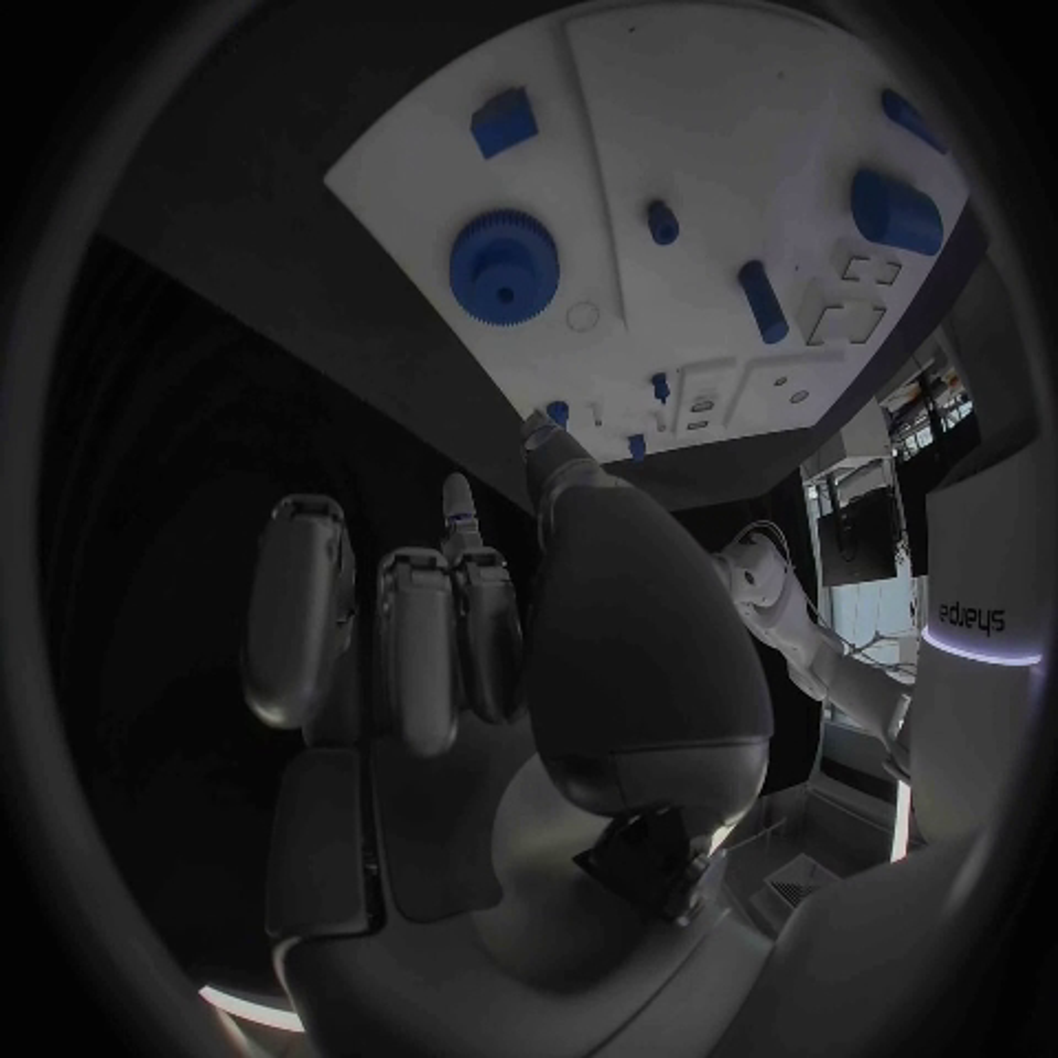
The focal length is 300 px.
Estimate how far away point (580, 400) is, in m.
0.269
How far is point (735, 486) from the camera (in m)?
0.529
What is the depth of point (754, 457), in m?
0.397
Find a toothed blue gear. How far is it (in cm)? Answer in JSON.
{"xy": [505, 263], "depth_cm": 12.3}
